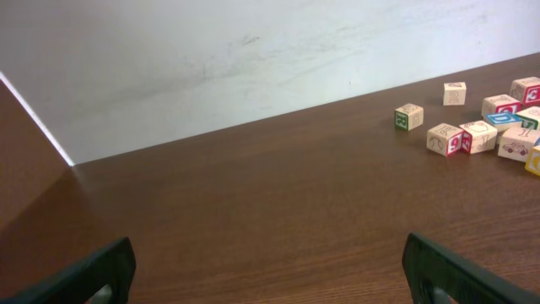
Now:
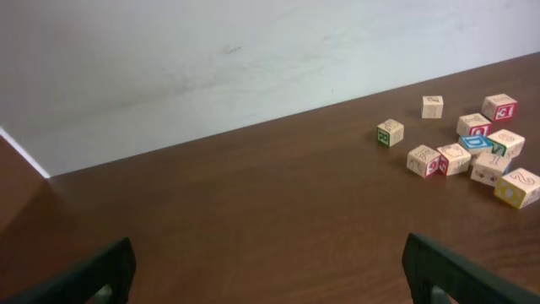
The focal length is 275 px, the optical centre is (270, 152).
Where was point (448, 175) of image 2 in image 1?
[472, 153]
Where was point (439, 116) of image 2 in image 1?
[462, 102]
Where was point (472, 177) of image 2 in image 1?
[500, 154]
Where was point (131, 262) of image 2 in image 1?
on the gripper
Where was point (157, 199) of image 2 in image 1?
[170, 180]
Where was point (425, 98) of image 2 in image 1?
[447, 84]
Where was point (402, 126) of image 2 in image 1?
[421, 109]
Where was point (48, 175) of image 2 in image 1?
[73, 162]
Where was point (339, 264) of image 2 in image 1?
[351, 234]
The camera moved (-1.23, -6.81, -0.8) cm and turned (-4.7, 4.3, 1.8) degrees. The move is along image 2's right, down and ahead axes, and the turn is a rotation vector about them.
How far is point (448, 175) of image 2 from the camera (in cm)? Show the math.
Match in image 1: (472, 153)
Lens distortion: small
Without the rotation = (472, 153) rotated by (4.7, -4.3, -1.8) degrees = (442, 125)
Disparity in y = 125 - 175 = -50 px
Pixels from centre = 125 - 152 = -27 px
Depth = (focal length * move down - pixels from centre * move ahead) / disparity = (275 * (-6.81) - (-27) * (-0.8)) / (-50) = (-1872.75 - 21.6) / (-50) = -1894.35 / (-50) = 37.9 cm
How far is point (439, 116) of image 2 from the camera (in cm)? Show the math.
Match in image 1: (462, 102)
Lens distortion: small
Without the rotation = (462, 102) rotated by (4.7, -4.3, -1.8) degrees = (434, 76)
Disparity in y = 76 - 116 = -40 px
Pixels from centre = 76 - 152 = -76 px
Depth = (focal length * move down - pixels from centre * move ahead) / disparity = (275 * (-6.81) - (-76) * (-0.8)) / (-40) = (-1872.75 - 60.8) / (-40) = -1933.55 / (-40) = 48.3 cm
